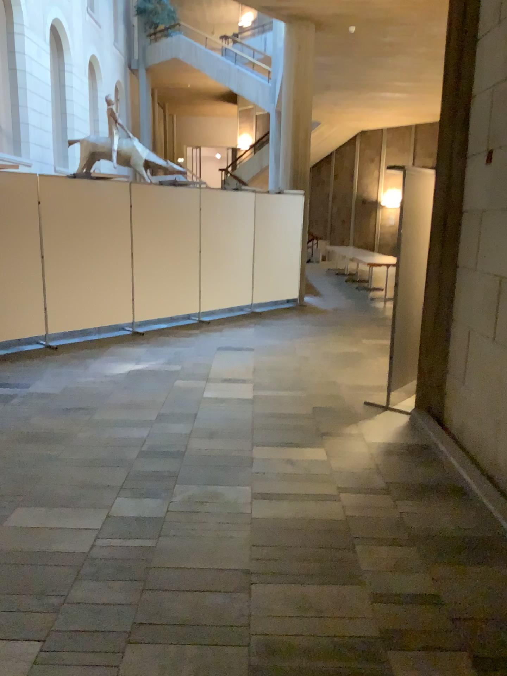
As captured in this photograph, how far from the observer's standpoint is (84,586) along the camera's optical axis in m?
2.36

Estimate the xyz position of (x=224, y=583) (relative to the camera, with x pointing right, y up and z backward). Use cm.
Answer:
(-12, -109, -241)

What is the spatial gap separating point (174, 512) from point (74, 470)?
812 mm

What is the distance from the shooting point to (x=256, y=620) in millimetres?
2186

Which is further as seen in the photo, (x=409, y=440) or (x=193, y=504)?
(x=409, y=440)

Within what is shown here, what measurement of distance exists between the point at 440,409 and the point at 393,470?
1.00 metres

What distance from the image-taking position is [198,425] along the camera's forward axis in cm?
415

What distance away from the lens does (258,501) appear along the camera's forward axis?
3.12 meters

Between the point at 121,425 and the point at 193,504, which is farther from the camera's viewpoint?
the point at 121,425

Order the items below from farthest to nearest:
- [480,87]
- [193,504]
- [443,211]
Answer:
[443,211], [480,87], [193,504]

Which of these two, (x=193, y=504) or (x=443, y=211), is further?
(x=443, y=211)

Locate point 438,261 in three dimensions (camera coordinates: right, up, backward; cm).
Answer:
(137, 51, -413)

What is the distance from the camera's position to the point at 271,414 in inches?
173

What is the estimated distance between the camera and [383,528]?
9.38 ft

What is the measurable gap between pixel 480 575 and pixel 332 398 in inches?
91.4

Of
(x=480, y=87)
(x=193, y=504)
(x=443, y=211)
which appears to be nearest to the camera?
(x=193, y=504)

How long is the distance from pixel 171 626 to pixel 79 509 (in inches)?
40.9

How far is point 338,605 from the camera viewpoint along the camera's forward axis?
2.29 m

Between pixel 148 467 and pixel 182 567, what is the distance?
1.05m

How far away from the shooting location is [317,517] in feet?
9.71

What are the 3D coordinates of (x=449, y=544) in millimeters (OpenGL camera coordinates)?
(956, -1038, -2727)

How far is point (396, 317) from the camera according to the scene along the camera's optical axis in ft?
15.4

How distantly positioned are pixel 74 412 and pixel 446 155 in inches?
131
